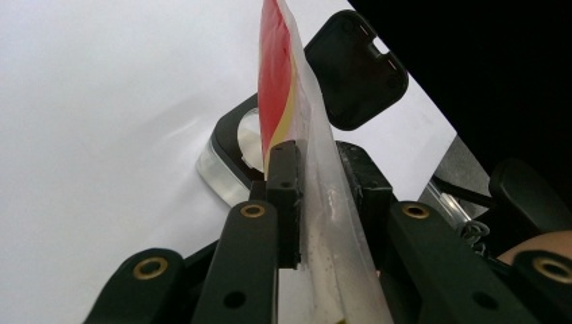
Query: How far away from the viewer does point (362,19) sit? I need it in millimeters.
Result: About 188 mm.
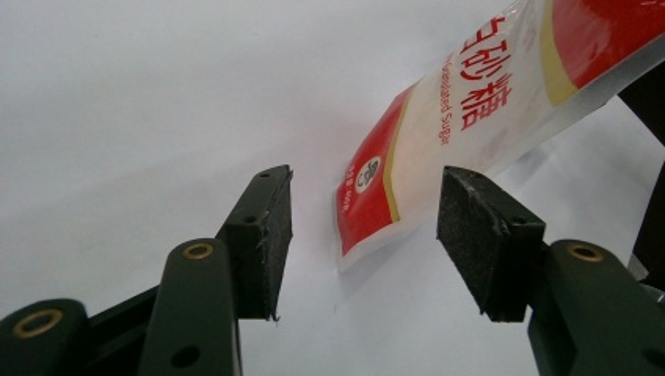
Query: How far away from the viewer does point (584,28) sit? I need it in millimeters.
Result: About 91 mm.
